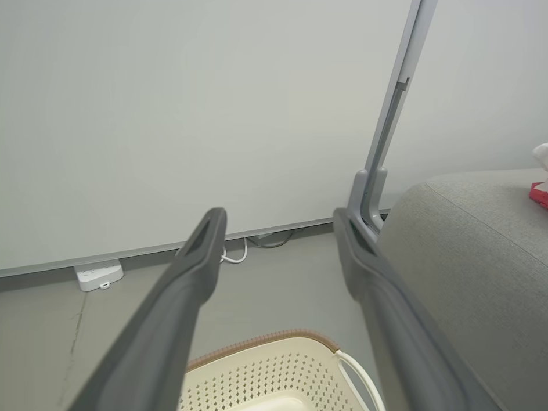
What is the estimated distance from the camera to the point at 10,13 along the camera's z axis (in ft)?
1.29

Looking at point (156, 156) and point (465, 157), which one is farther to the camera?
point (465, 157)

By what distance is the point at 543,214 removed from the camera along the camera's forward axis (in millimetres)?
434

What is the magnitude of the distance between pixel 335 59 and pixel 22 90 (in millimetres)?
582

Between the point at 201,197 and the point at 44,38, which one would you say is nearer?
the point at 44,38

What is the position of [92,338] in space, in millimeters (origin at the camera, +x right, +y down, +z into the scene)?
(-365, 268, 579)

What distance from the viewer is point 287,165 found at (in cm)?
71.4

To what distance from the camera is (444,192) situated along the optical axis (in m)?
0.53

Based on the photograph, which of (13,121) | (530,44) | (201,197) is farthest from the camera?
(530,44)

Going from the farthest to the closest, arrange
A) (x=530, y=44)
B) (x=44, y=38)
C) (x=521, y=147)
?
(x=521, y=147)
(x=530, y=44)
(x=44, y=38)

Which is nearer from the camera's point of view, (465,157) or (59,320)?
(59,320)

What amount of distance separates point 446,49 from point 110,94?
2.594 ft

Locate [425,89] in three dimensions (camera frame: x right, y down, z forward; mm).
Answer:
(411, -318, 735)

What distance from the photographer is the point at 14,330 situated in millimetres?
575

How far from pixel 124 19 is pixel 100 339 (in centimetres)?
59.5

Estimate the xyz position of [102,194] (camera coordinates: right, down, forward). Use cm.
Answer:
(-35.2, -2.4, 59.0)

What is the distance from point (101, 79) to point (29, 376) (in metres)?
0.54

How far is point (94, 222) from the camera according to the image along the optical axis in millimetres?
617

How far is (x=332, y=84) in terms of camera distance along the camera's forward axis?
63.7cm

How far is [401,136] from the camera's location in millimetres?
804

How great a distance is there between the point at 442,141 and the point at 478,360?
2.183ft

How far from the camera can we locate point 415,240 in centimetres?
55.0

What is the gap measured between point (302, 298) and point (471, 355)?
0.37 m
